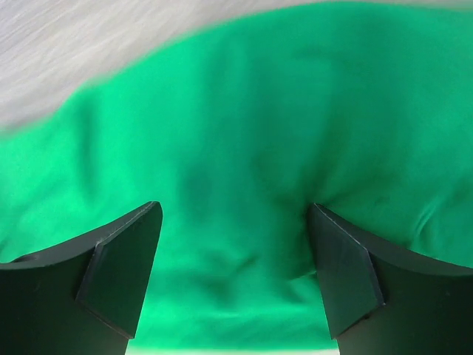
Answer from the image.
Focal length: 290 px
**Question:** Tell me the gap between the fingertips and the green cloth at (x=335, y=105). Measure in m. Round it. Leave out the unit.
**Answer:** 0.07

